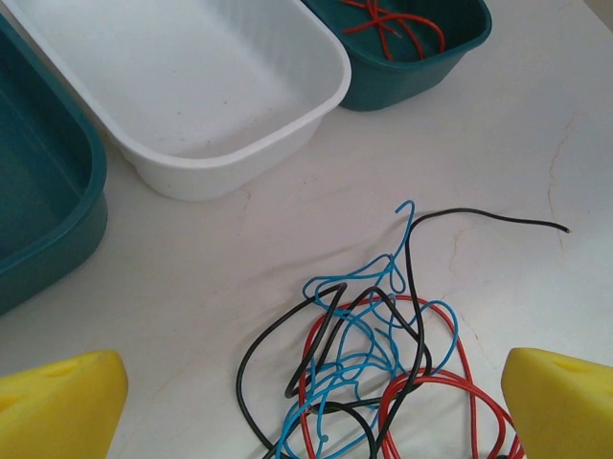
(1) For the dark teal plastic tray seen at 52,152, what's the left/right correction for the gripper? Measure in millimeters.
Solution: left by 166 mm
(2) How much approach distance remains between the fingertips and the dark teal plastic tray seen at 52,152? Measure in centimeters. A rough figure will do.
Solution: 17 cm
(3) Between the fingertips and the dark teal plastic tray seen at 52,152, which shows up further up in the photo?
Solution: the dark teal plastic tray seen at 52,152
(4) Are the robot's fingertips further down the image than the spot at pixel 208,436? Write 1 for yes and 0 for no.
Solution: 0
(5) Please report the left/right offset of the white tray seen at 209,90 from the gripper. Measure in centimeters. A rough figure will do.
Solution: left by 8 cm
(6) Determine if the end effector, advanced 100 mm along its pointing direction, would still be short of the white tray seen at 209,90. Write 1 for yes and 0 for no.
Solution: 1
